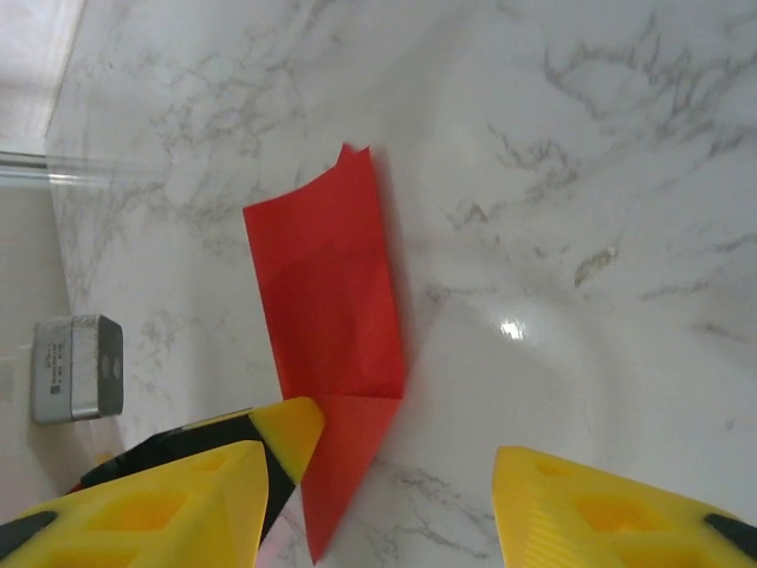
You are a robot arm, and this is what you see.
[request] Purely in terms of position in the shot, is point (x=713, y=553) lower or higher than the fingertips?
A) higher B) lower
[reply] B
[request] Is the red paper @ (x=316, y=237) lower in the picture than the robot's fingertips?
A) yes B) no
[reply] B
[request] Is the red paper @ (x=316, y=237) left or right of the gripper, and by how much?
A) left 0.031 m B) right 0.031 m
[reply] A
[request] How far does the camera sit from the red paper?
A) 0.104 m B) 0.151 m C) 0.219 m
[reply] C
